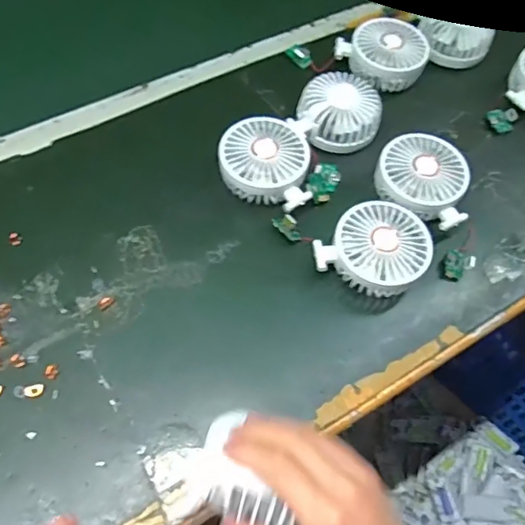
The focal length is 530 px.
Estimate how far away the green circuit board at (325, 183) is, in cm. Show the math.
Edge pixels: (323, 163), (323, 203)
Real size ≈ 4.2 cm
Size in pixels = 203 − 163 = 40 px
Distance = focal length × real size / size in pixels = 530 × 4.2 / 40 = 55.6 cm
